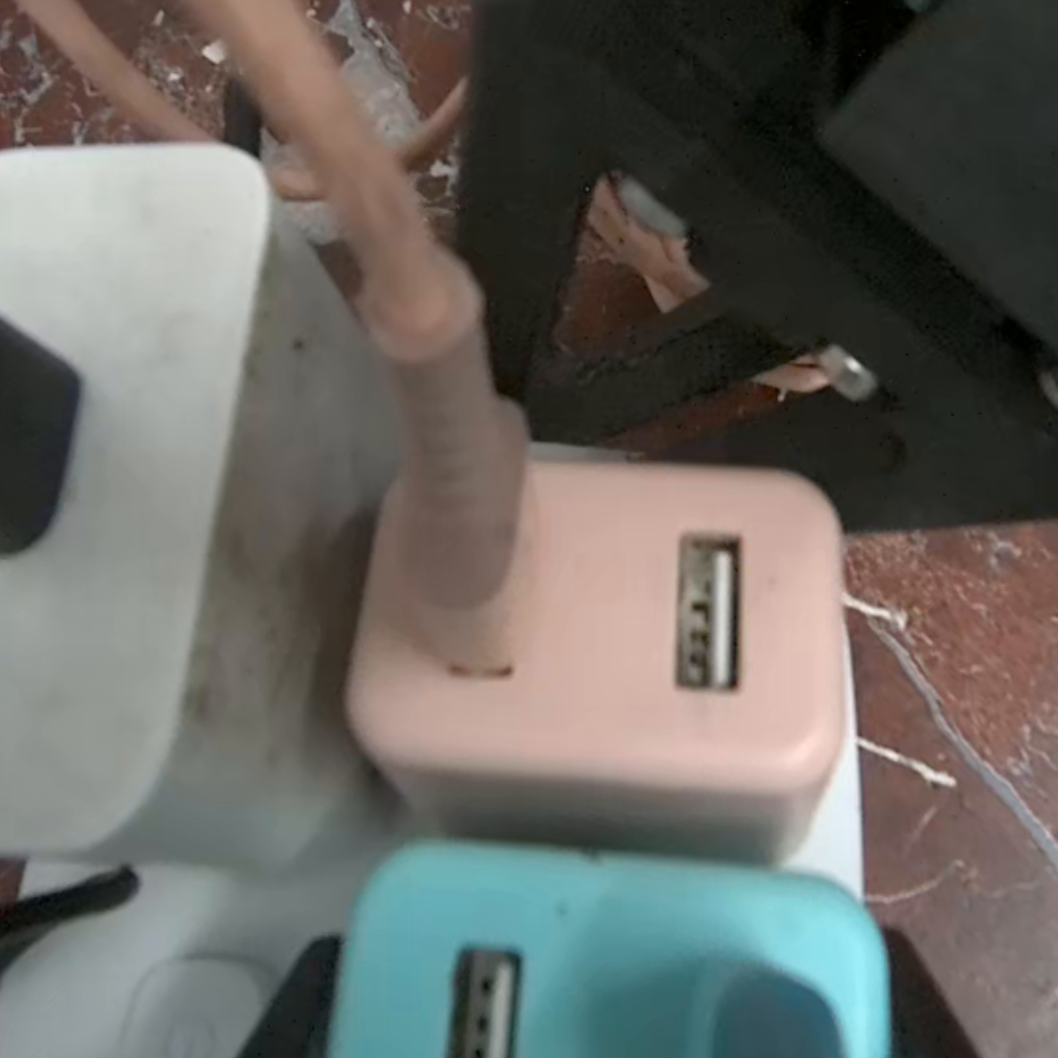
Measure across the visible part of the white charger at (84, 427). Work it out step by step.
Physical size ≈ 5.4 cm
Edges: (60, 858), (101, 146)
Size in the image = √((101 - 60)² + (858 - 146)²) = 713 px
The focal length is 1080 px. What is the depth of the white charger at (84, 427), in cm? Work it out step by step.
Depth = focal length · physical size / size in the image = 1080 · 5.4 / 713 = 8.2 cm
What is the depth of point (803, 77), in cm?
7.4
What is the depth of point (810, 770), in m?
0.081
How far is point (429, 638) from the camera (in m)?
0.086
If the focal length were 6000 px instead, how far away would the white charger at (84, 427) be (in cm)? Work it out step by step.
Depth = focal length · physical size / size in the image = 6000 · 5.4 / 713 = 45.4 cm
